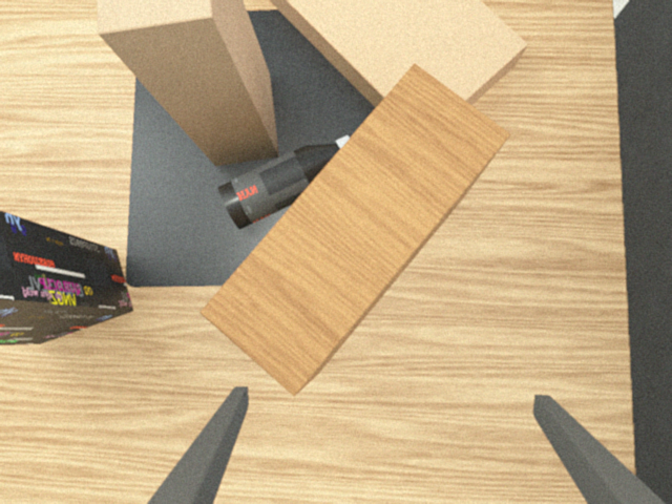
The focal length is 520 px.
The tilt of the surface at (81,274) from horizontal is 90 degrees.
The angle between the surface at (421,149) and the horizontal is 0 degrees.
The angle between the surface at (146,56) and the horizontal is 90 degrees.
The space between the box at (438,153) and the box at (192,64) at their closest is 9.4 centimetres.
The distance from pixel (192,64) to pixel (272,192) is 16.7 centimetres.
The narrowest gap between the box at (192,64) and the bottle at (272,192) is 1.1 centimetres.
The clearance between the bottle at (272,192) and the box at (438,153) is 1.9 centimetres.
